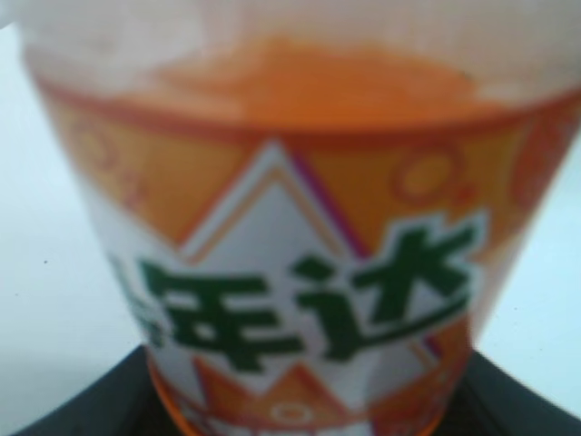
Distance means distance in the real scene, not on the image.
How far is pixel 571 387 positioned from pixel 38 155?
0.30 m

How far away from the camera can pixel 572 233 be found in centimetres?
23.4

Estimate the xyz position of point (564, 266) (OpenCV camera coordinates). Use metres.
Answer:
(0.132, 0.031, 0.218)

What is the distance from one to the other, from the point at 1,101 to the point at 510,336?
35.4cm

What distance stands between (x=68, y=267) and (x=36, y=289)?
0.053 feet

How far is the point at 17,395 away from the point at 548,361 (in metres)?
0.21

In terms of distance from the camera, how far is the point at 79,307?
201mm

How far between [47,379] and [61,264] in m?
0.06

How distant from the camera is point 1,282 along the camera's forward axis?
0.21 m

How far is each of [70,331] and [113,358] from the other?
0.02m

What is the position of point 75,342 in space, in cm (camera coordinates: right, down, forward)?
(-9.0, 5.8, 18.8)

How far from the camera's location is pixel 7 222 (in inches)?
9.38

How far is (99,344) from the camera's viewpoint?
0.615 ft

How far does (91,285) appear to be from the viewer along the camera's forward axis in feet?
0.69

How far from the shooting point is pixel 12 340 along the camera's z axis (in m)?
0.19

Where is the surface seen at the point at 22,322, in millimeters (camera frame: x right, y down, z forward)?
(-116, 52, 195)

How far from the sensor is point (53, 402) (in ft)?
0.56

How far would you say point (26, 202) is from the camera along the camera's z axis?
25.0 centimetres

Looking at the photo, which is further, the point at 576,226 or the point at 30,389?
the point at 576,226
